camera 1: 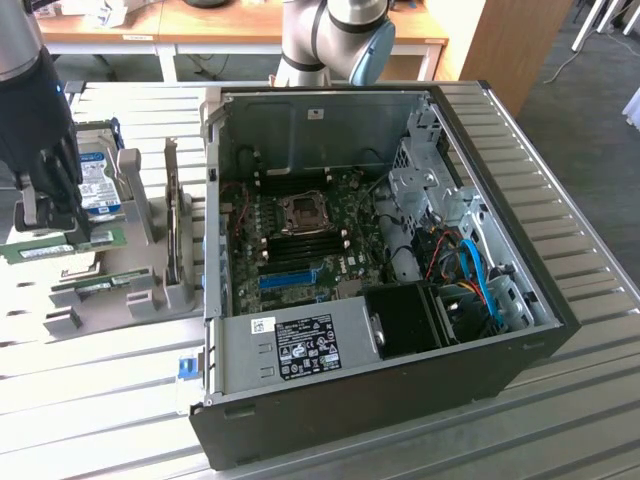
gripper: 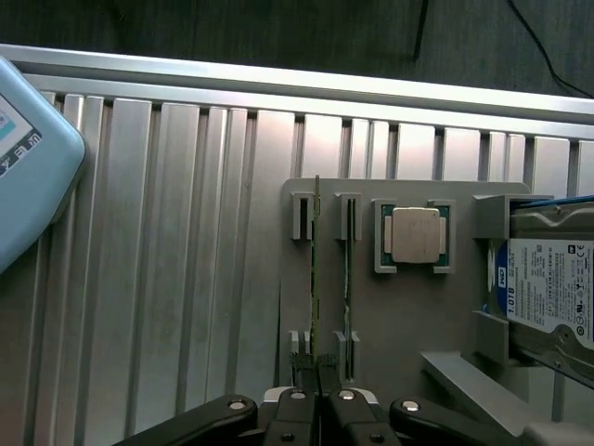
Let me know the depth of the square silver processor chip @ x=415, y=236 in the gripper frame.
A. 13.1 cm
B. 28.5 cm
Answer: B
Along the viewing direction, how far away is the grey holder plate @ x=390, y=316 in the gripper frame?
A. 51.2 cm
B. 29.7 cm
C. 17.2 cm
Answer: B
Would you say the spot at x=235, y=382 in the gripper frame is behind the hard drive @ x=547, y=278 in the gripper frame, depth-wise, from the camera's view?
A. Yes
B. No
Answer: A
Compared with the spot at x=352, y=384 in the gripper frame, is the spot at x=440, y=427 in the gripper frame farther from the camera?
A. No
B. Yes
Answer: A
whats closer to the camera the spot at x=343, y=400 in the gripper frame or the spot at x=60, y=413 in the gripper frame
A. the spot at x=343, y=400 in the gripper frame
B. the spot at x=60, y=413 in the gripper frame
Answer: A
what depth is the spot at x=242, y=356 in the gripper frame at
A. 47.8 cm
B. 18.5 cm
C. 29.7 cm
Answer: C
